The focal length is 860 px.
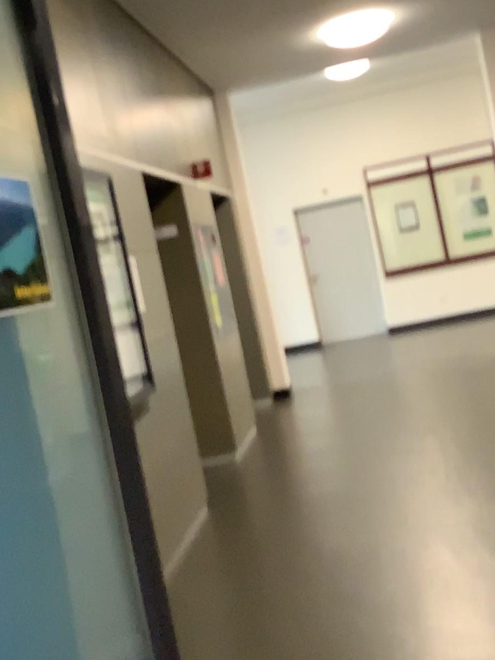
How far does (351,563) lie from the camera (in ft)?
12.7

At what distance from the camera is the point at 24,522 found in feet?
5.64

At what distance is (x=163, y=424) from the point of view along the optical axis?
15.0ft

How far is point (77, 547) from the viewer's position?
82.0 inches

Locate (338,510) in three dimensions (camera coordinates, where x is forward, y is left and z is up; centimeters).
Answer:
(464, -49, -96)

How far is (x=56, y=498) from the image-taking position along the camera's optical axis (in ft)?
6.46

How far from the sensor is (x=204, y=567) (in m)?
4.21

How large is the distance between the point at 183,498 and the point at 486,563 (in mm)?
1721

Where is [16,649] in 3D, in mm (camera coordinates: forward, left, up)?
(1587, 410, -566)

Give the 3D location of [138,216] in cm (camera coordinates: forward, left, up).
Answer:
(476, 60, 63)

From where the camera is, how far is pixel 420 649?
297cm

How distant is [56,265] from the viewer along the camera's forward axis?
2.06 metres

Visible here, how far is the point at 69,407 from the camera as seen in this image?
6.65ft
